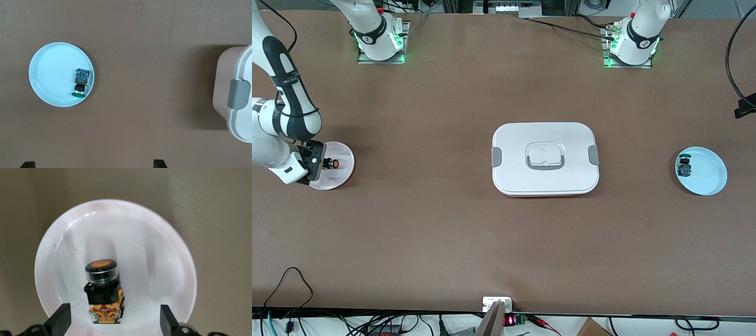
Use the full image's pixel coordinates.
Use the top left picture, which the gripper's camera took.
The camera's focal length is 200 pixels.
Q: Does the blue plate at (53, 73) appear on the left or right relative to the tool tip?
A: left
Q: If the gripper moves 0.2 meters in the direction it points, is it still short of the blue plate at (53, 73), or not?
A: yes
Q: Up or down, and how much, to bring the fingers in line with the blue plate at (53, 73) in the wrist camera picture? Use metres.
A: up by 0.069 meters
